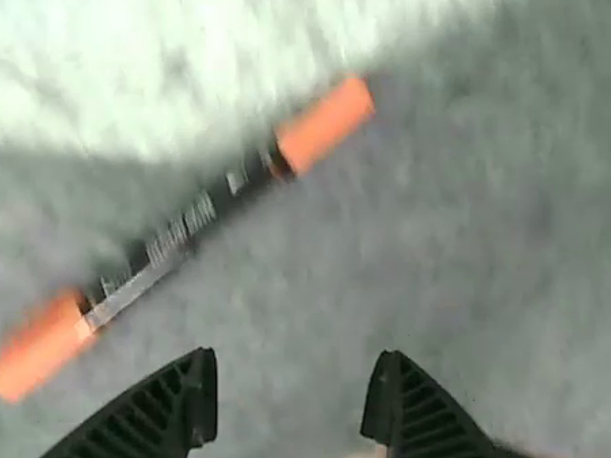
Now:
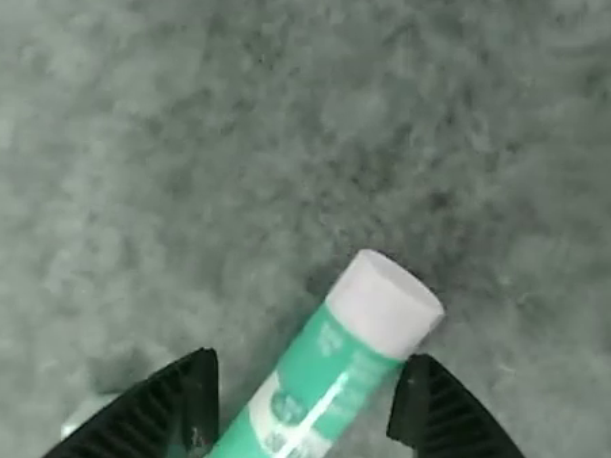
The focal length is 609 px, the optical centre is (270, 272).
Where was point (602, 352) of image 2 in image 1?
out of view
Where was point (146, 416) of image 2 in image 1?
on the gripper
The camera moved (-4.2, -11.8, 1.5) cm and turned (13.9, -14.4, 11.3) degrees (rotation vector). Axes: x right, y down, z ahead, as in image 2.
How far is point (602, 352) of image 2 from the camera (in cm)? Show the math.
Match in image 1: out of view, so can't triangulate
Depth: about 12.7 cm
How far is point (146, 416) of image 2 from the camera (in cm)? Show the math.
Match in image 1: it moves with the camera, so can't triangulate
Depth: about 10.7 cm
